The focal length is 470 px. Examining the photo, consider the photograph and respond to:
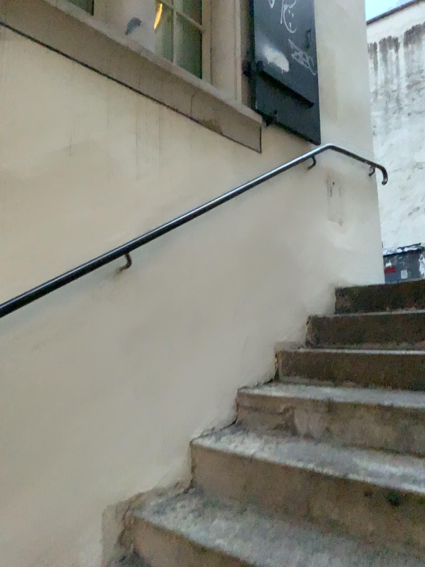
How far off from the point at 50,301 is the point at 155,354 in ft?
1.57

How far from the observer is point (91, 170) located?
167 cm

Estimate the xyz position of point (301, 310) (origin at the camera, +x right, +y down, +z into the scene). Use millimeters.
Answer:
(488, 179, 2559)

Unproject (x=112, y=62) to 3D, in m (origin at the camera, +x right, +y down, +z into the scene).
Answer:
(-0.38, -0.82, 1.79)

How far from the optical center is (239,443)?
171 cm

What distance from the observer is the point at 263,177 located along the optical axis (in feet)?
8.06

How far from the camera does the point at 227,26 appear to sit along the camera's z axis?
2.48m

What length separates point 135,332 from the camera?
175 centimetres

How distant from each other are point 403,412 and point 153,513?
3.02 feet

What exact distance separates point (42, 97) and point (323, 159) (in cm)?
188

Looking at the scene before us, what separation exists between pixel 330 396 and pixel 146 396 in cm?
71

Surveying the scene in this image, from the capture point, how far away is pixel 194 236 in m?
2.05

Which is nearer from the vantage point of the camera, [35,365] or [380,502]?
[380,502]

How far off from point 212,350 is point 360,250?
1511 mm

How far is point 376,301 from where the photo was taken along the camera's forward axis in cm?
252

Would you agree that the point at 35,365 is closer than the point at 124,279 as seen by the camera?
Yes

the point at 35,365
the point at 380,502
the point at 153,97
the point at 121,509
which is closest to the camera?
the point at 380,502

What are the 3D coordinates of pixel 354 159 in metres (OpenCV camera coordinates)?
(1.00, -0.83, 3.29)

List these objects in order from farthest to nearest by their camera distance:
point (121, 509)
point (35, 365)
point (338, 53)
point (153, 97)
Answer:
point (338, 53), point (153, 97), point (121, 509), point (35, 365)

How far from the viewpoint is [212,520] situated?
1.50 m

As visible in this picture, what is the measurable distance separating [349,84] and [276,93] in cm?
108

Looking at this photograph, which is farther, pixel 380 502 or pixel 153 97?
pixel 153 97

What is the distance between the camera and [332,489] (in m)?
1.44
